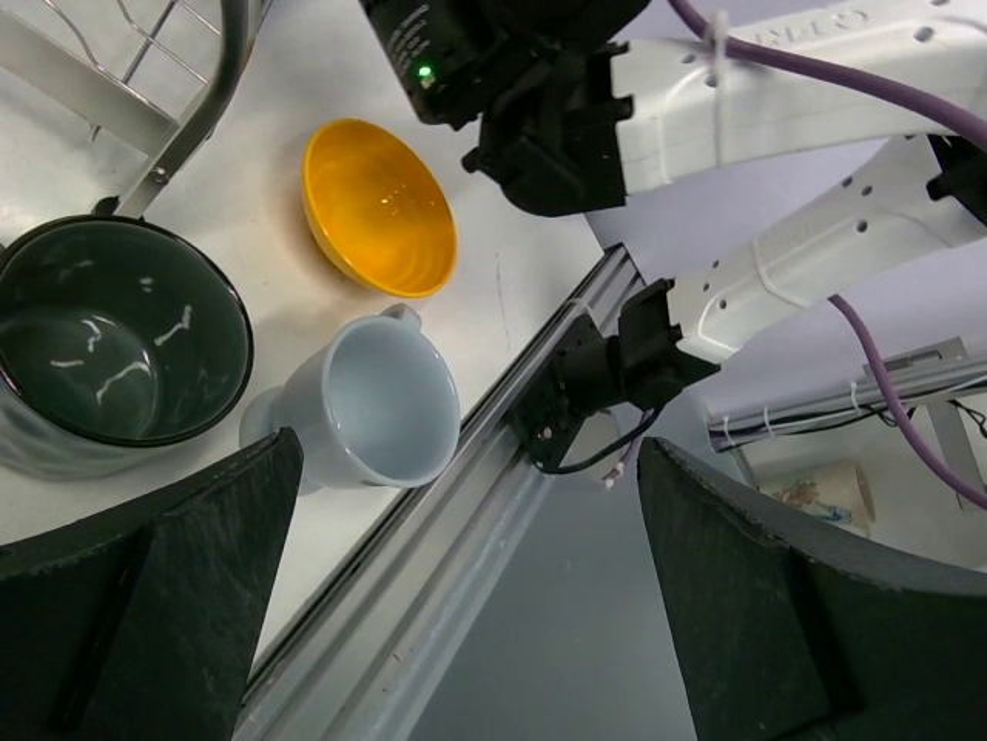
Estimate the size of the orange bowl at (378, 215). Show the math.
True span ~ 12.4 cm
Edges: (333, 123), (419, 297)
Apparent span = sqrt((419 - 333)**2 + (297 - 123)**2) = 194 px
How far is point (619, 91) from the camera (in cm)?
28.8
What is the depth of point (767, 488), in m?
0.937
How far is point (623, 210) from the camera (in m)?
0.770
